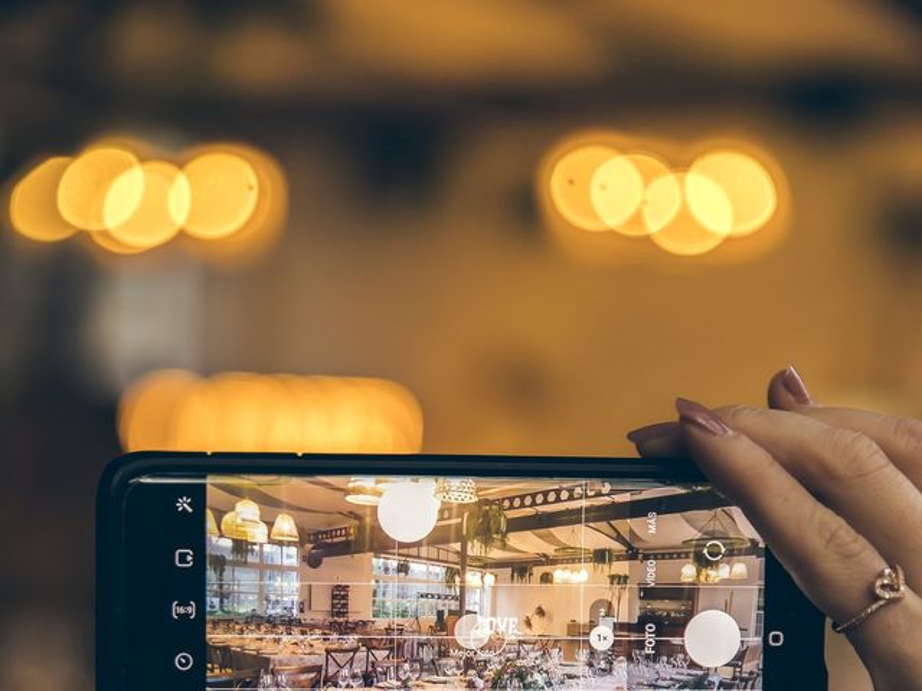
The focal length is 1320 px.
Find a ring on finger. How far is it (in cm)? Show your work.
Pixel: (882, 595)
Edges: (836, 632), (902, 573)
Span in pixels = √((902 - 836)² + (632 - 573)²) = 89 px
True span ≈ 1.9 cm
Distance from the camera = focal length · true span / span in pixels = 1320 · 1.9 / 89 = 28.2 cm
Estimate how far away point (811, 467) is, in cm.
29.4
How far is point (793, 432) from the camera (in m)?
0.295
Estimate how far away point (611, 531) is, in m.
0.313
